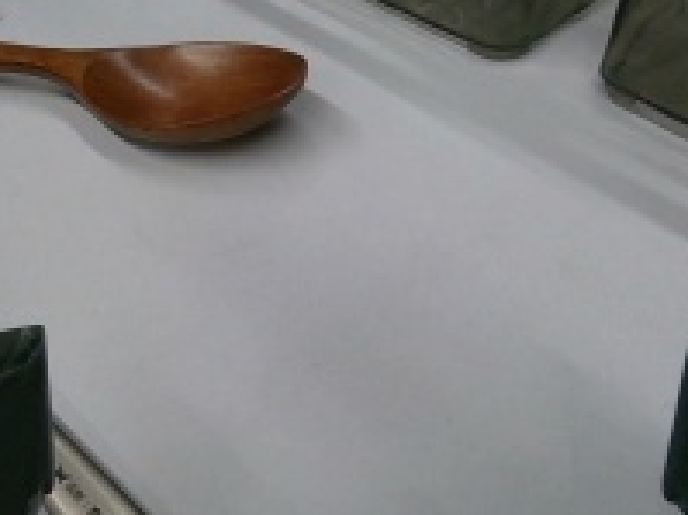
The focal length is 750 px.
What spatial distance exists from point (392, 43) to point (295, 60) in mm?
46

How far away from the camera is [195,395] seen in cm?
14.7

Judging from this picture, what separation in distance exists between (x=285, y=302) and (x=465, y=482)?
5.4 centimetres

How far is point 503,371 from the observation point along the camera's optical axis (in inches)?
5.92

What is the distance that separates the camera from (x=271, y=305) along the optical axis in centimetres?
16.3

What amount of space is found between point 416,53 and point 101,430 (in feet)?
0.469

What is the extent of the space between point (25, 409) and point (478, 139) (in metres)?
0.148

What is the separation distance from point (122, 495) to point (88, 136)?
0.363 feet

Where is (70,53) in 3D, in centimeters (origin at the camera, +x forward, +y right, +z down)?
(21.1, -7.8, -5.8)

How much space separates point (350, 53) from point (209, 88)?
5.1 centimetres

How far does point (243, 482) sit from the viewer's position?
0.134 meters

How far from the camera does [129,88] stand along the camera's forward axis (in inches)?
7.87

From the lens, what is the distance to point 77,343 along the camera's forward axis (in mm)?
157

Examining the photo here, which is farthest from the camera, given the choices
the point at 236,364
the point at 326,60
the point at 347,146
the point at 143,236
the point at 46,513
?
the point at 326,60

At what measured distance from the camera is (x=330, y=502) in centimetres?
13.2

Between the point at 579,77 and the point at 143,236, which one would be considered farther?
the point at 579,77

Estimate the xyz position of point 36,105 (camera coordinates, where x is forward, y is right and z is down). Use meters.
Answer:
(0.216, -0.090, -0.044)

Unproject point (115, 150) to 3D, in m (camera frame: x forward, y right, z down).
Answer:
(0.201, -0.062, -0.029)

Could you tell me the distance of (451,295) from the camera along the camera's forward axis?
0.539 feet

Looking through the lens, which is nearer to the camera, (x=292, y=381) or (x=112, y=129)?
(x=292, y=381)

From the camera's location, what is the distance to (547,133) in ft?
0.658

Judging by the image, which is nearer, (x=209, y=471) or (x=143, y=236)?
(x=209, y=471)

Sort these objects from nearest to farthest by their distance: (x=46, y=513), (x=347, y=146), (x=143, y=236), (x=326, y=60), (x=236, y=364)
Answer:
(x=46, y=513)
(x=236, y=364)
(x=143, y=236)
(x=347, y=146)
(x=326, y=60)
